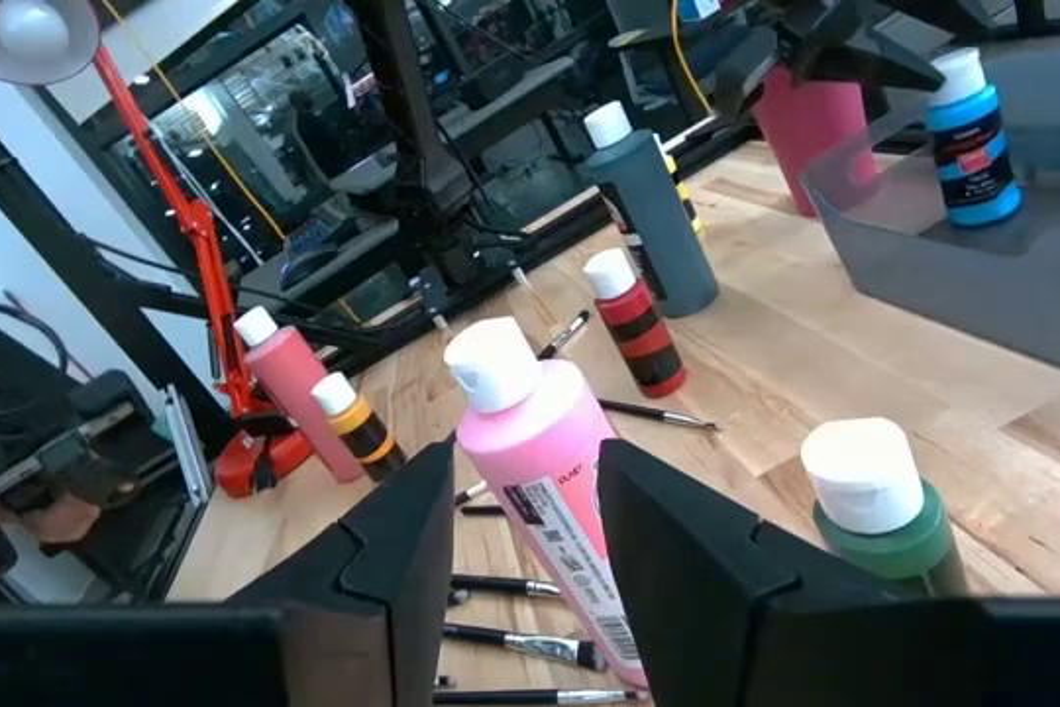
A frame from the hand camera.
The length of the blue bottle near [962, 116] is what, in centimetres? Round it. 10cm
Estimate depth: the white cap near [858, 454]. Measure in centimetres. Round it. 17cm
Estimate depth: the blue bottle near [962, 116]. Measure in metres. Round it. 0.37m
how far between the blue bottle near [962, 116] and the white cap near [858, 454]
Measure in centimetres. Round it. 31cm
